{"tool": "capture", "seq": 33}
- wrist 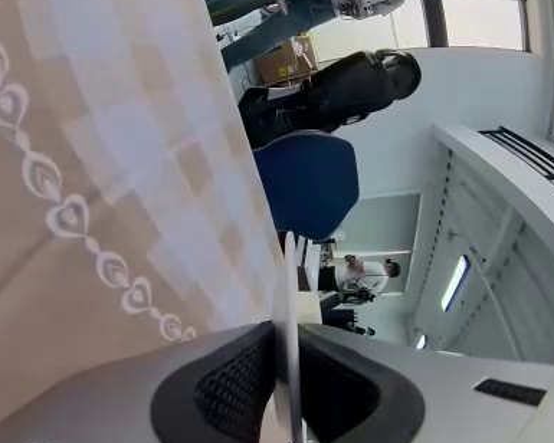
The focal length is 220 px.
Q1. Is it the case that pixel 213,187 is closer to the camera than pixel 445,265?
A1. Yes.

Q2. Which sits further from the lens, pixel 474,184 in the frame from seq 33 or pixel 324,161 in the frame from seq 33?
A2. pixel 474,184 in the frame from seq 33

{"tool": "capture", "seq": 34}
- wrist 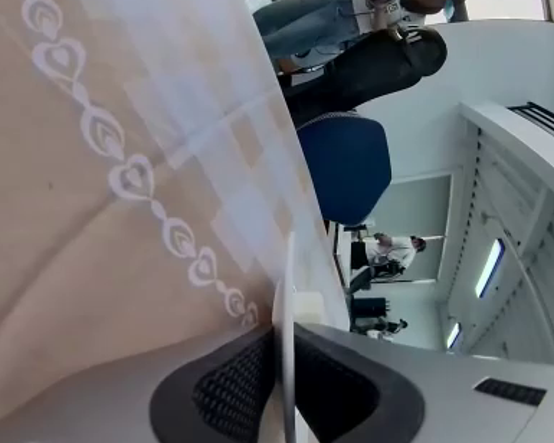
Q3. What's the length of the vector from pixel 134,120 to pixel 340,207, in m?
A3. 0.834

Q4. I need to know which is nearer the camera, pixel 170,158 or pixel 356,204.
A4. pixel 170,158

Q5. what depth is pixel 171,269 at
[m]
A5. 0.082

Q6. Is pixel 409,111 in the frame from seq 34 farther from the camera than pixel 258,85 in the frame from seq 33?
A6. Yes.

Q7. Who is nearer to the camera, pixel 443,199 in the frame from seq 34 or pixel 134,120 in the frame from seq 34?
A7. pixel 134,120 in the frame from seq 34

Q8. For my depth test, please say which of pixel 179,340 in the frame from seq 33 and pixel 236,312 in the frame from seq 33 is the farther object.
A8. pixel 236,312 in the frame from seq 33

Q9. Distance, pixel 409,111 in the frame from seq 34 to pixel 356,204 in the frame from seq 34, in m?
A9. 2.878

